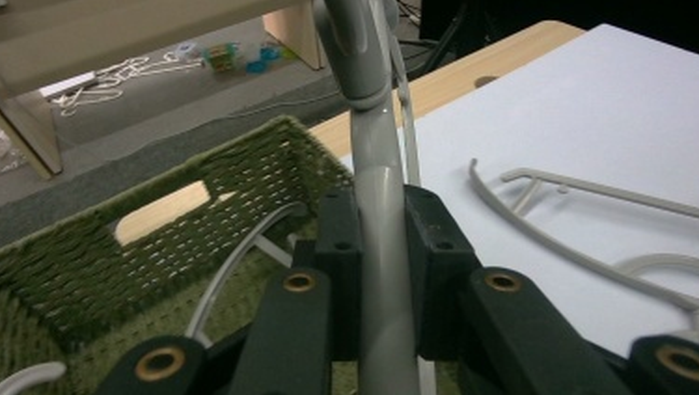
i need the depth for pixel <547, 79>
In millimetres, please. roughly 563 millimetres
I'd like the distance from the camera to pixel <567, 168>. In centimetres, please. roughly 45.0 centimetres
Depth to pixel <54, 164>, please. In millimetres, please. roughly 1474 millimetres
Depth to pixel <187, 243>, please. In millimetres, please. roughly 361 millimetres
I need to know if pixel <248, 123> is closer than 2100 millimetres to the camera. yes
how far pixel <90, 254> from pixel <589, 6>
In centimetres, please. roughly 132.1 centimetres
